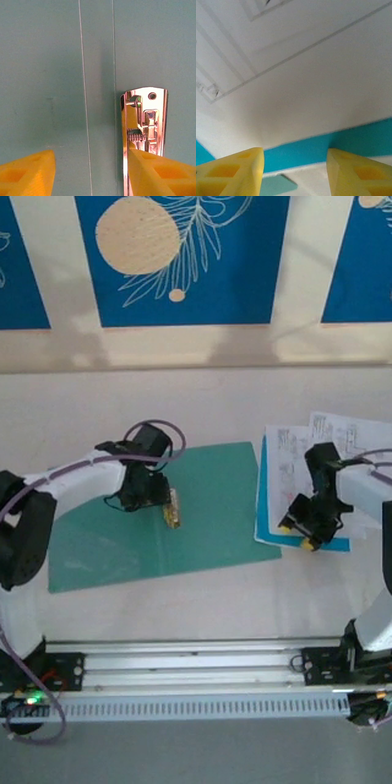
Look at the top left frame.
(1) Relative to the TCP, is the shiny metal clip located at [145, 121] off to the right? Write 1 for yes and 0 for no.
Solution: 1
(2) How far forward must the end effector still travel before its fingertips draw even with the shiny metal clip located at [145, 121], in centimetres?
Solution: 2.8
